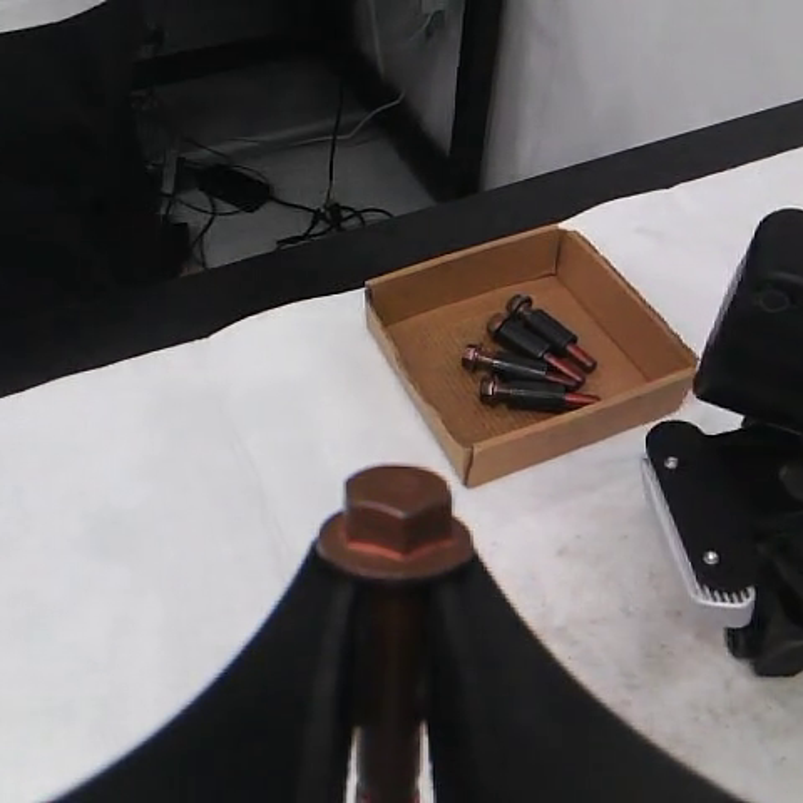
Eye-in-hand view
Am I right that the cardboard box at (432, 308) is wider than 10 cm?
yes
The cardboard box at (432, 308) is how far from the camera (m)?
0.583
